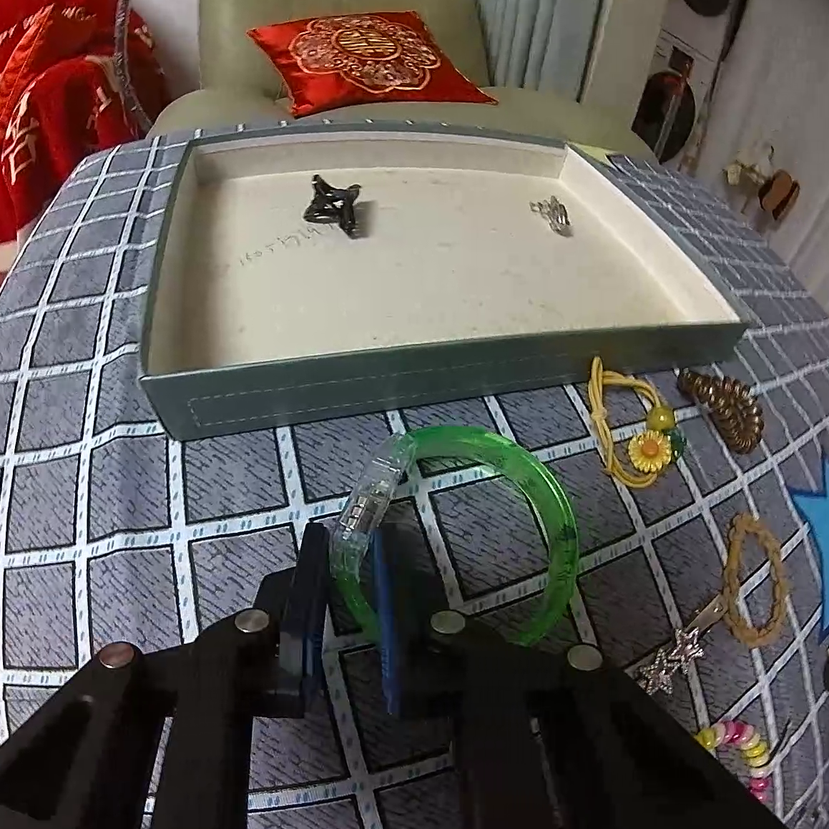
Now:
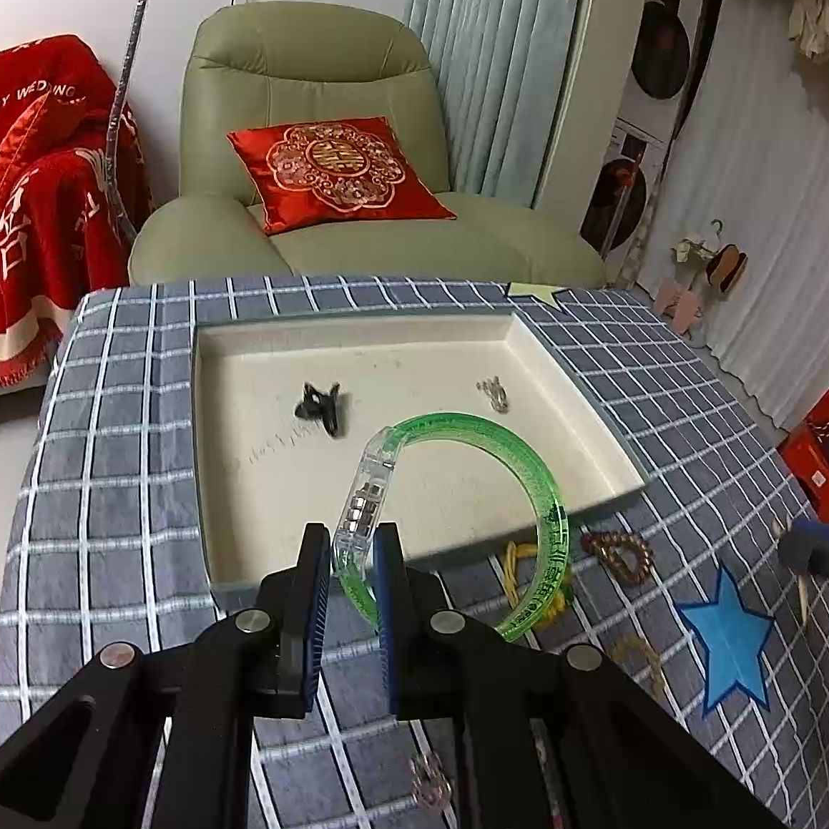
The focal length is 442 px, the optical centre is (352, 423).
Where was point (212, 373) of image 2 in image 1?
[210, 194]
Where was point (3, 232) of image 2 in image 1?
[10, 138]
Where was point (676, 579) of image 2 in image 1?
[784, 456]
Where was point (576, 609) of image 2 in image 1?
[682, 470]
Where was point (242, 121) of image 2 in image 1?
[263, 19]
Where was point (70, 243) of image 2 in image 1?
[81, 139]
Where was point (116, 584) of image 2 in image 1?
[53, 417]
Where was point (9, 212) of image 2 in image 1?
[16, 117]
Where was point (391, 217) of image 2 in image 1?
[427, 98]
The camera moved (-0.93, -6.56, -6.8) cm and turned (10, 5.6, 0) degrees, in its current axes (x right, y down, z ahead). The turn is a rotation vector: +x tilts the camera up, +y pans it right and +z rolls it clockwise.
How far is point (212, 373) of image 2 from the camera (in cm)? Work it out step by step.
Match in image 1: (210, 194)
Lens distortion: too large to triangulate
Depth ≈ 32.3 cm
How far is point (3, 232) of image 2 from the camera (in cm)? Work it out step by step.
Match in image 1: (10, 138)
Lens distortion: too large to triangulate
Depth ≈ 54.9 cm
